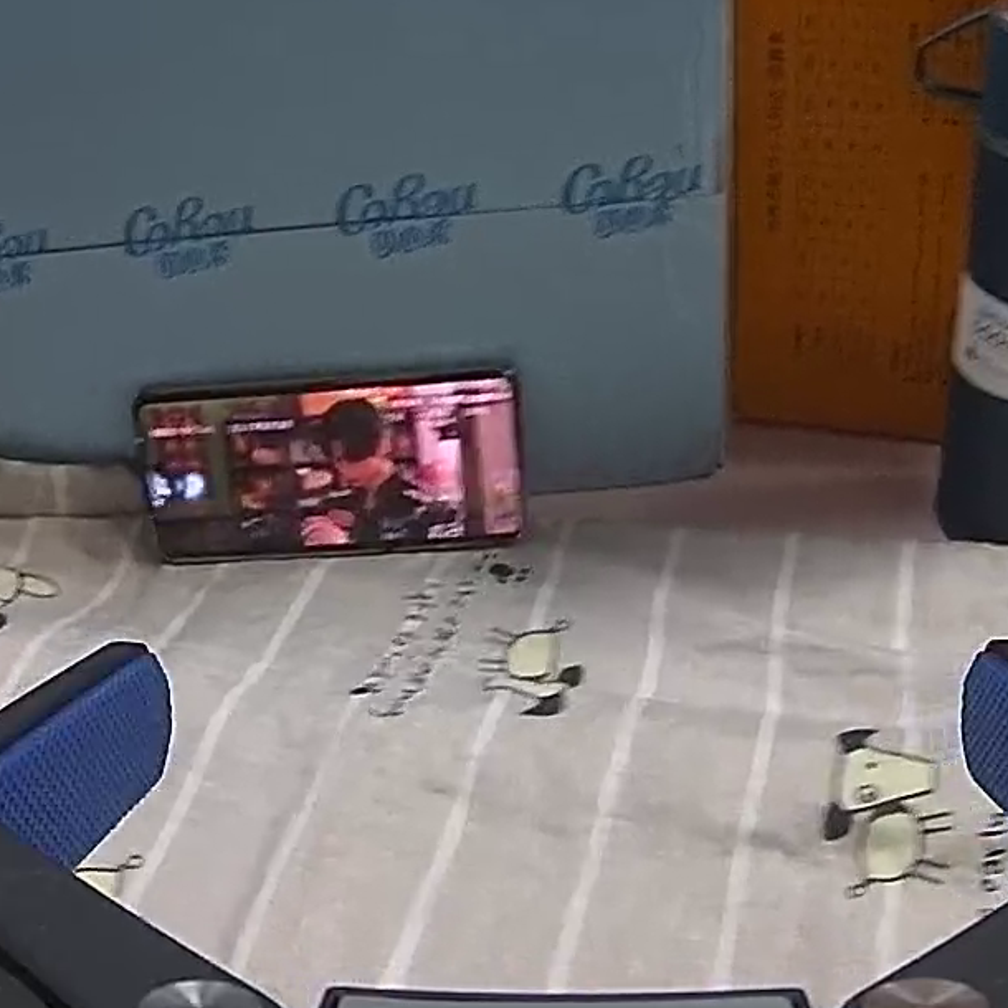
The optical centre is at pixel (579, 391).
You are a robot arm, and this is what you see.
What are the camera-frame x, y, z coordinates of the phone, in inches? The axes are x right, y down, z forward.
(-2.3, 1.9, 19.4)
